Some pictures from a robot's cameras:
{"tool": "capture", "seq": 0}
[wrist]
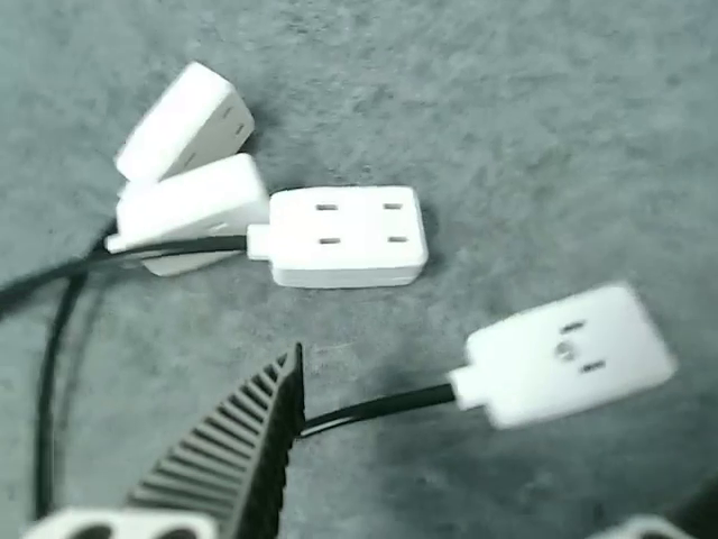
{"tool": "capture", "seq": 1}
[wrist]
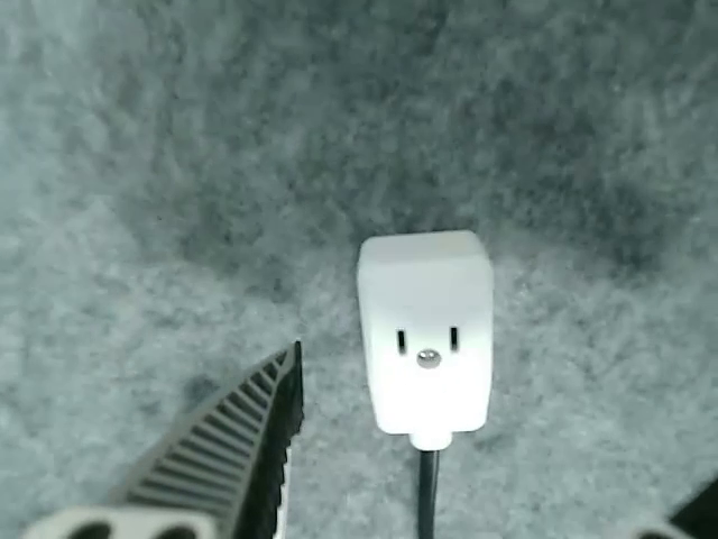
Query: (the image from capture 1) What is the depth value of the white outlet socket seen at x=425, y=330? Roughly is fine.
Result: 119 mm
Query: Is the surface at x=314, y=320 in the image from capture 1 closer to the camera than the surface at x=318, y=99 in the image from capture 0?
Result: Yes
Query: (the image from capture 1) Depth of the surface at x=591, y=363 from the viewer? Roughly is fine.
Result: 143 mm
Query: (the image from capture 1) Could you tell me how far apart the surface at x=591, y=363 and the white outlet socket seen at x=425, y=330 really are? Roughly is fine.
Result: 57 mm
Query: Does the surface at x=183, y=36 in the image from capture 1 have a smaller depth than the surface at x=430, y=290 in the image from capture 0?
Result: Yes
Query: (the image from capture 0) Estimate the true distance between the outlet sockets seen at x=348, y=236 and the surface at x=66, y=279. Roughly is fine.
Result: 115 mm
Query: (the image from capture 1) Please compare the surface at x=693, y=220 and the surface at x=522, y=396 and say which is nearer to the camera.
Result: The surface at x=693, y=220
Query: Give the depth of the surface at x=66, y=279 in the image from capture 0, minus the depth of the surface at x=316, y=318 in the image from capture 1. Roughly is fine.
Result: 52 mm
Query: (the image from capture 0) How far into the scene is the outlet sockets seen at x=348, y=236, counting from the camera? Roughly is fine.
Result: 166 mm
